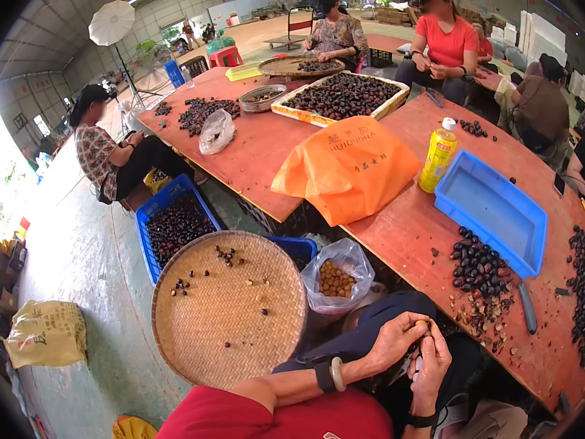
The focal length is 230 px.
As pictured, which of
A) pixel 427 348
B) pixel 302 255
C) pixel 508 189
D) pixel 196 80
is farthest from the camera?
pixel 196 80

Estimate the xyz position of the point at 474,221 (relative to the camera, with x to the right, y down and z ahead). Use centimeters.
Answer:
(42.6, 0.7, 40.1)

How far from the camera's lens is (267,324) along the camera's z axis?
0.655 m

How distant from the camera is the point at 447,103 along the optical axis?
0.741m

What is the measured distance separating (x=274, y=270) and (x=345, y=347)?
43.3 cm

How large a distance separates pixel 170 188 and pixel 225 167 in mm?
655

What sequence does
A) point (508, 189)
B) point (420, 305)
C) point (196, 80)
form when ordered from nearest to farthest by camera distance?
point (420, 305) → point (508, 189) → point (196, 80)

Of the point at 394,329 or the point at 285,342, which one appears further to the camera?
the point at 285,342

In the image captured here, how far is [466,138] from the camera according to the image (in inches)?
22.84

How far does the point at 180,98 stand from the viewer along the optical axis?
4.154 ft

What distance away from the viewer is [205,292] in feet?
2.439

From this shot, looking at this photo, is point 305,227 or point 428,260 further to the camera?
point 305,227

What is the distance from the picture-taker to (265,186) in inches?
26.34

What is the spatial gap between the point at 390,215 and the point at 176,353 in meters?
0.806

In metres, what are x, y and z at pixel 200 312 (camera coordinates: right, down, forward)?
(-0.327, 0.330, 0.704)

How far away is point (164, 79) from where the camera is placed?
7.453ft

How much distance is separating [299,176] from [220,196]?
78.7 cm

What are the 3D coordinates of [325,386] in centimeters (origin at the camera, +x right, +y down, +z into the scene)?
(5.0, 26.5, 28.2)

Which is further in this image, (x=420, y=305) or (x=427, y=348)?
(x=420, y=305)

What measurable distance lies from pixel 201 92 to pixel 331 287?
1.395 metres

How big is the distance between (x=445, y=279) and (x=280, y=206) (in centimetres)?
45.9

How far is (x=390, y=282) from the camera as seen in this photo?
0.792 m

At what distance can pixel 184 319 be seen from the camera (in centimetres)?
69.0
